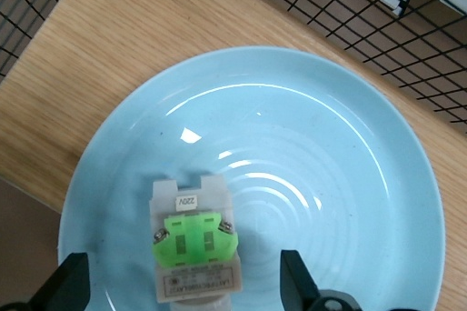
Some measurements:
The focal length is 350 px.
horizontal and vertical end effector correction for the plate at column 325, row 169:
right by 0.073 metres / up by 0.038 metres
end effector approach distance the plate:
0.026 metres
